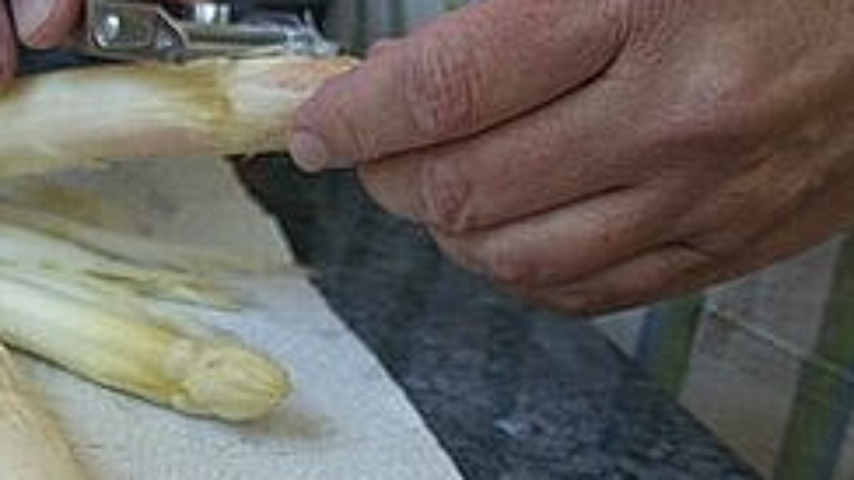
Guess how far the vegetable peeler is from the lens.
The camera sees the vegetable peeler at a depth of 71.6 cm.
